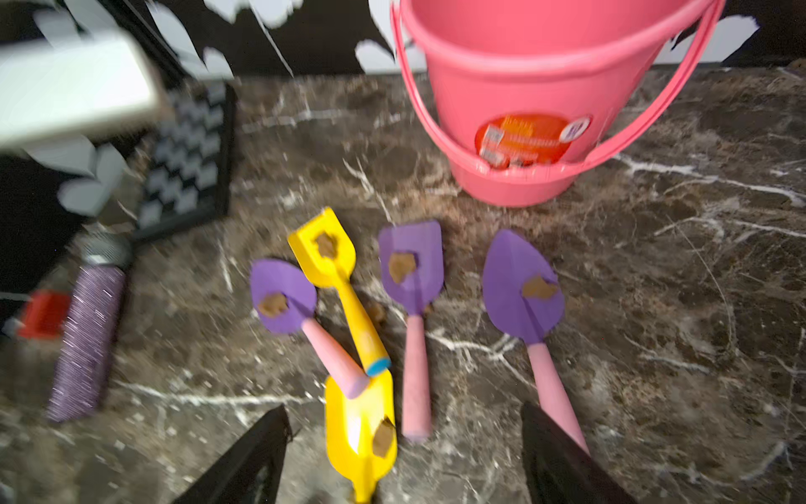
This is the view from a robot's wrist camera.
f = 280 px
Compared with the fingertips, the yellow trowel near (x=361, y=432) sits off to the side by 3.7 centimetres left.
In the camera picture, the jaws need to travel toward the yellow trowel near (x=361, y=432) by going down.
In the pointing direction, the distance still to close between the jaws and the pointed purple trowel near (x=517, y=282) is 19.1 centimetres.
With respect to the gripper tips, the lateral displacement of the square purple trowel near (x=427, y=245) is 2.9 centimetres right.
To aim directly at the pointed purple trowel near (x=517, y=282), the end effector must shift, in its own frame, down.
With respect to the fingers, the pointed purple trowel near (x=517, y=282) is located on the right.
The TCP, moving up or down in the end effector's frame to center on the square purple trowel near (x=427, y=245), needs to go 4.1 centimetres down.
